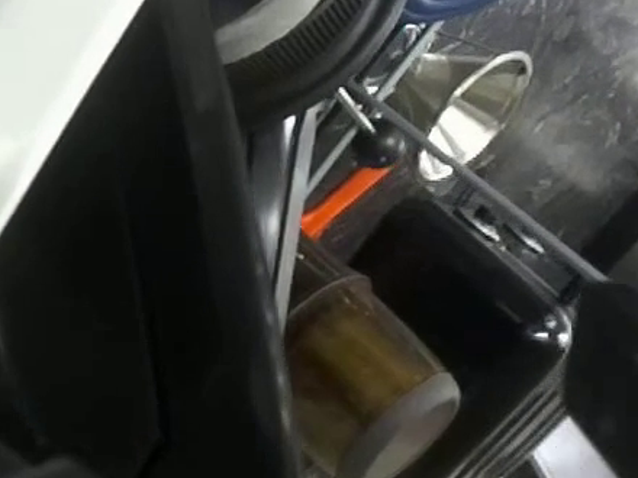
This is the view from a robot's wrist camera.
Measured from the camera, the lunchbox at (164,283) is 21.4 cm away.
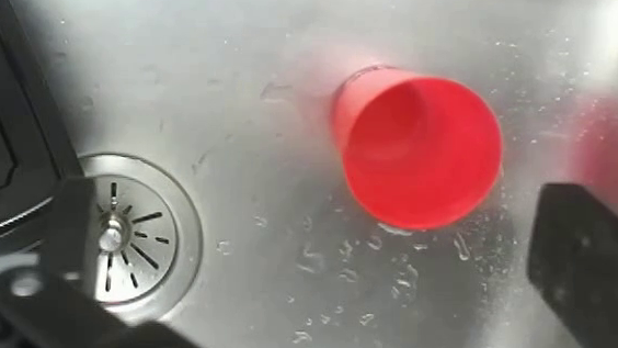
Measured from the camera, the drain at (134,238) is 47.5 cm away.
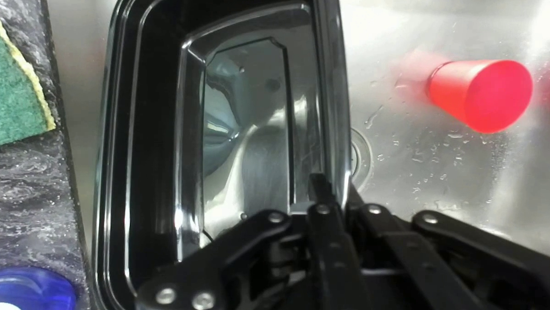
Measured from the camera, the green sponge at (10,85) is 22.9 cm away.
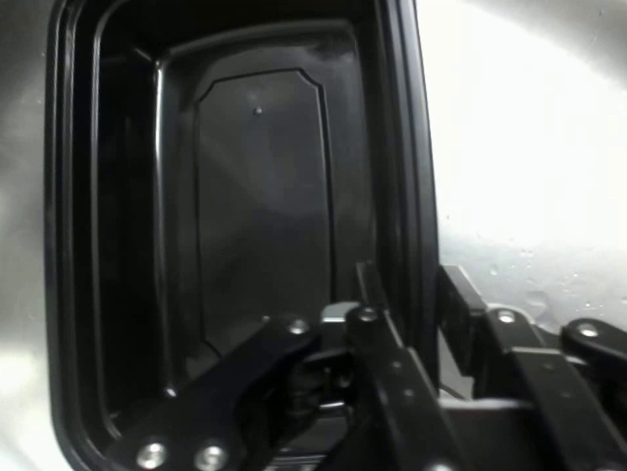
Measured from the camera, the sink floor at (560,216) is 19.1 cm away.
